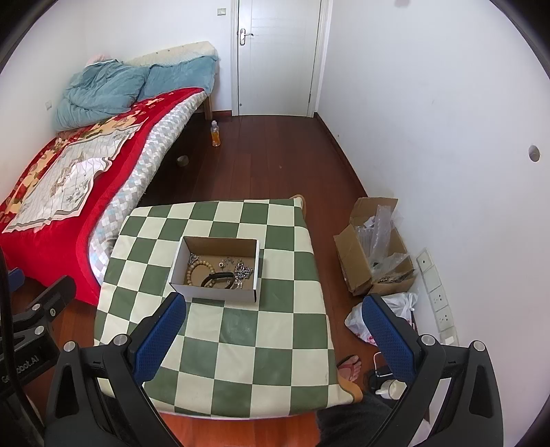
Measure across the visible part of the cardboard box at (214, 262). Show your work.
Real size: about 13.6 cm
Edges: (212, 299), (216, 237)
Size in the image = sqrt((216 - 212)^2 + (299 - 237)^2) = 62 px
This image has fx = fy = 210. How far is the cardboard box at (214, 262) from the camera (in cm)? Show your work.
Depth = focal length * real size / size in the image = 210 * 13.6 / 62 = 46.1 cm
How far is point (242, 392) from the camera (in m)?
0.318
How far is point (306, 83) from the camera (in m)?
1.832
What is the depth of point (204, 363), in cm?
34.7
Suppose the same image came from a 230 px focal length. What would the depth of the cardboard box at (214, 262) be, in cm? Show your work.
Depth = focal length * real size / size in the image = 230 * 13.6 / 62 = 50.5 cm
